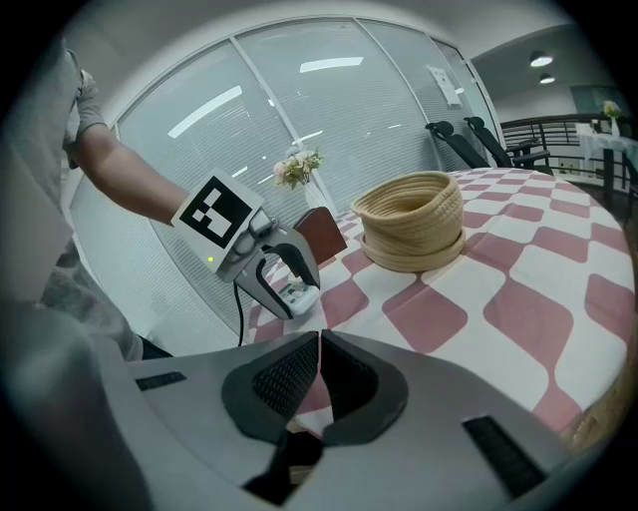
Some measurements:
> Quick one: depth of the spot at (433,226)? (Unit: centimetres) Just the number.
14.3
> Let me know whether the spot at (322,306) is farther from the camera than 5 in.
Yep.
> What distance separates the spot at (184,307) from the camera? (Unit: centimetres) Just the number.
89.8
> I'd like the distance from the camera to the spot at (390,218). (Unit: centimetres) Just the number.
16.9
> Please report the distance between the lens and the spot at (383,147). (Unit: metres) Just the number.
0.868
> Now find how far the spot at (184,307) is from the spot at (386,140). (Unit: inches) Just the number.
76.2
